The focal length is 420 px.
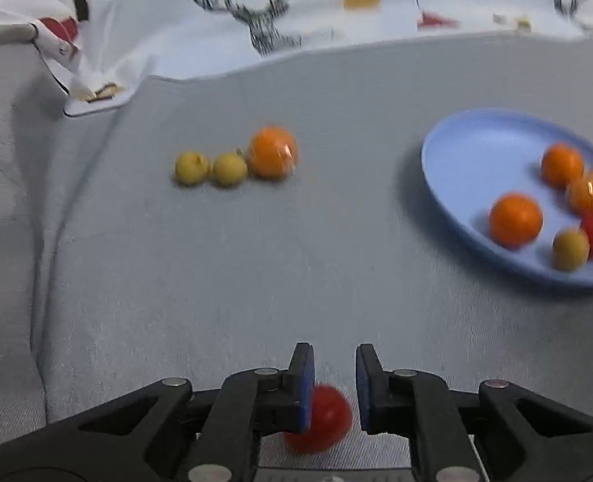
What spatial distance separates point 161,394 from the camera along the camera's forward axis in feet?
0.295

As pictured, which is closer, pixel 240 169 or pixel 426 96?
pixel 240 169

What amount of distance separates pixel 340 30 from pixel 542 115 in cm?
29.4

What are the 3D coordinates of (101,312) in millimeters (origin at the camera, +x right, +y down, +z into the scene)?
(-127, 45, 248)

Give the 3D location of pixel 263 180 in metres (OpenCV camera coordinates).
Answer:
(-0.026, -0.048, 0.330)

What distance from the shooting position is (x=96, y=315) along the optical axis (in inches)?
9.67

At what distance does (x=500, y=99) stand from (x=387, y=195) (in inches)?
8.57

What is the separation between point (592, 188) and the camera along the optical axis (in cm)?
26.7

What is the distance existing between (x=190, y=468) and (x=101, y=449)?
0.017 m

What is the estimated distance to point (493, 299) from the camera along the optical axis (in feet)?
0.796

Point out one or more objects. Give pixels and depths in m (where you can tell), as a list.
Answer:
- wrapped orange [273,153]: 0.312 m
- yellow-green fruit [570,248]: 0.240 m
- blue plate [478,156]: 0.332 m
- red fruit [323,419]

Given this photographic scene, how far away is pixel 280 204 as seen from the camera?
311mm

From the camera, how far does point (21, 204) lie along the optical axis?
0.226 metres

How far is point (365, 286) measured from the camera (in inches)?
10.11

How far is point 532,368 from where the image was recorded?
0.208 m

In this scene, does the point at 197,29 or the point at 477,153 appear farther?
the point at 197,29

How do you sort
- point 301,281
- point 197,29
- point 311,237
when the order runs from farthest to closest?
1. point 197,29
2. point 311,237
3. point 301,281

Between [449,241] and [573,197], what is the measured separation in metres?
0.115
